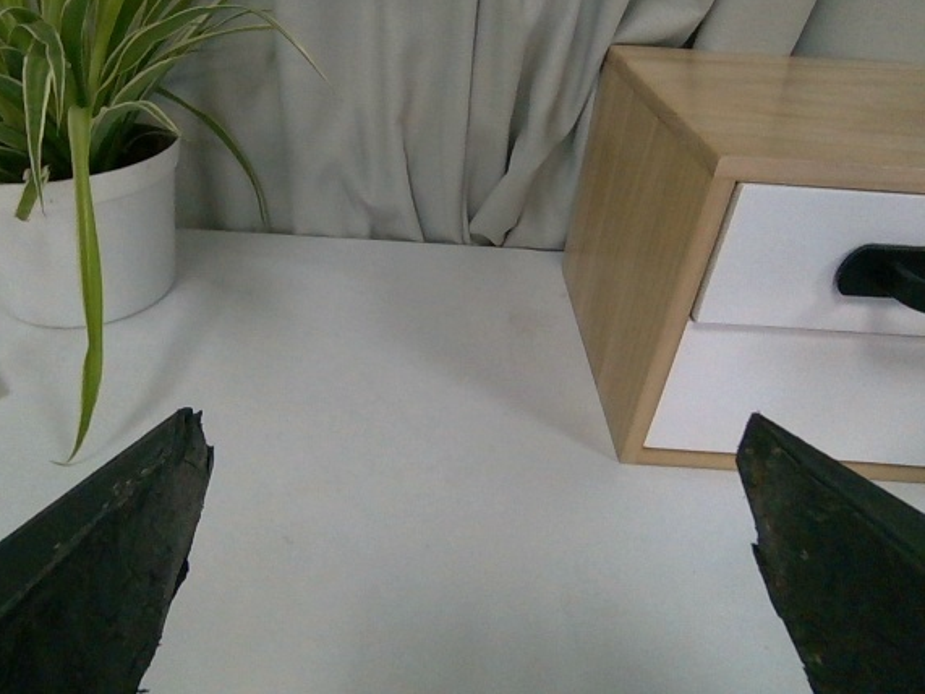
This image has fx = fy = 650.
Query: Is the separation between the white pot at 59,232 and the tool tip below 39 in? Format: JSON
Result: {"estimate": true}
Query: Would the gripper have to move left or right to meet the drawer at 796,257? Format: JSON
Result: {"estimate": "right"}
Query: What's the along-axis gap between the gripper tips and the drawer at 796,257 (inches)? Format: JSON
Result: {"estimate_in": 8.6}
